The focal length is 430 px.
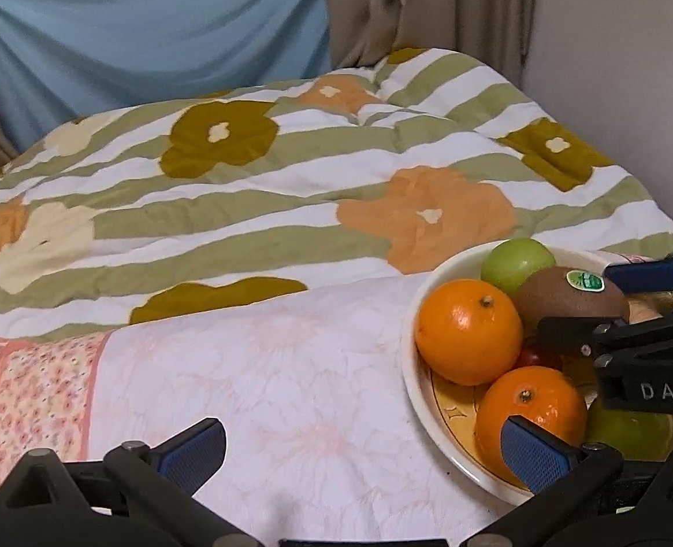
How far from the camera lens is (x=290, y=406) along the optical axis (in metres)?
0.249

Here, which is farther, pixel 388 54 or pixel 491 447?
pixel 388 54

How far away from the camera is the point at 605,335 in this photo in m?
0.145

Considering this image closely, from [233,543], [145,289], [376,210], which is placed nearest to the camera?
[233,543]

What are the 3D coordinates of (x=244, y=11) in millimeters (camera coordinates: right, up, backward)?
(-299, 832, -1163)

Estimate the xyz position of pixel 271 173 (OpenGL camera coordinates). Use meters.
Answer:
(-0.116, 0.179, -0.751)

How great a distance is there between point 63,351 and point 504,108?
3.168 ft

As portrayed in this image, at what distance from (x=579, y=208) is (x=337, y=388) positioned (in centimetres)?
60.1

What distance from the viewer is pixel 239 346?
0.284m

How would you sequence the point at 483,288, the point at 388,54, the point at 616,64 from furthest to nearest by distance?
1. the point at 388,54
2. the point at 616,64
3. the point at 483,288

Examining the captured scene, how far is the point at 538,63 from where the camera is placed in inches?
45.82

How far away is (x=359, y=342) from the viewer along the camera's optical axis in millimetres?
279

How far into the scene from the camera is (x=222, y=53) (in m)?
1.233

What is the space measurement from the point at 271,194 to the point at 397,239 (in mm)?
234

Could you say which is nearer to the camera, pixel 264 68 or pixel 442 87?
pixel 442 87

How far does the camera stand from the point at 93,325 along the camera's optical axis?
1.875 feet

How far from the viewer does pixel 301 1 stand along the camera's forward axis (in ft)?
3.882

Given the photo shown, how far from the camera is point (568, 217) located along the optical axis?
2.086 feet

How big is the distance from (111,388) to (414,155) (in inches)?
25.62

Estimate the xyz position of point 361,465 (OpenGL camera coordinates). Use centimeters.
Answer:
(1.3, -10.4, -21.9)

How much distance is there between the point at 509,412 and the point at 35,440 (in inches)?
12.08

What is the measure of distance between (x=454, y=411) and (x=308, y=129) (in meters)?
0.662

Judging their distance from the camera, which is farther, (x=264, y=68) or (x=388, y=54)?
(x=264, y=68)
